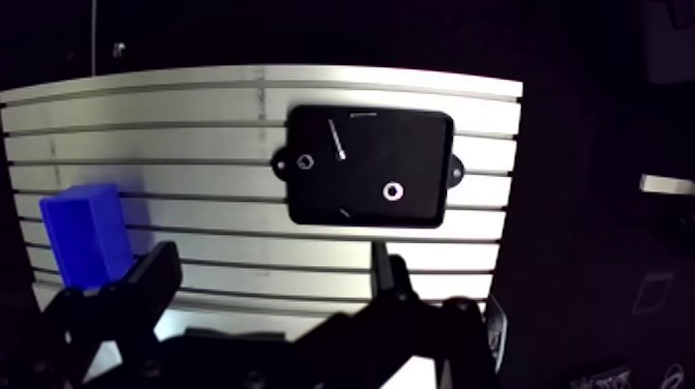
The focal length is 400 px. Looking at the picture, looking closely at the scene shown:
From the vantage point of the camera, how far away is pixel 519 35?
1294mm

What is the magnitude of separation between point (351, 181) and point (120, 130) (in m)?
0.326

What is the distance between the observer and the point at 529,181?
1.502m

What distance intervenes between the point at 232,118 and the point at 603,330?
221.1 centimetres

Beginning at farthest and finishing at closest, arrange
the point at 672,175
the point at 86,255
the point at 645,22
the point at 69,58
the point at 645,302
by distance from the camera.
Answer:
1. the point at 645,302
2. the point at 672,175
3. the point at 69,58
4. the point at 645,22
5. the point at 86,255

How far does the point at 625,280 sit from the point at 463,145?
185.0 cm

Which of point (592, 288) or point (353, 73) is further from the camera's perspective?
point (592, 288)

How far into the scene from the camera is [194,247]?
21.18 inches

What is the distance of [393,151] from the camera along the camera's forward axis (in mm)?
486

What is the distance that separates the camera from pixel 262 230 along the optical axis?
1.731 feet

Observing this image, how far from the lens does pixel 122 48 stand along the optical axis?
1.313 meters

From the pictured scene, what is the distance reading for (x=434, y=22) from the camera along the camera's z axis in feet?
4.219

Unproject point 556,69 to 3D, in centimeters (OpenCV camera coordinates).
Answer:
(84.4, -53.5, 133.7)

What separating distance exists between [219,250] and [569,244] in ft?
5.304

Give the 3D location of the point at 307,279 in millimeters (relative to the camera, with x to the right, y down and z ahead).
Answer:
(-50, 105, 554)

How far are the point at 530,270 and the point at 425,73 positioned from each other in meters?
1.470

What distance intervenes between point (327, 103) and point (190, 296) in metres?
0.354

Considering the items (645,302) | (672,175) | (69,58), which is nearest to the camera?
(69,58)

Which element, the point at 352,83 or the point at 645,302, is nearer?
the point at 352,83

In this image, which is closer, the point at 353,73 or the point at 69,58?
the point at 353,73

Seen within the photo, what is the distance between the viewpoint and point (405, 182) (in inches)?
19.68

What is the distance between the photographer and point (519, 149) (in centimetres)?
145.8

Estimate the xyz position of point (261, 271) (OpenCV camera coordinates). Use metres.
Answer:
(-0.117, 0.094, 0.551)
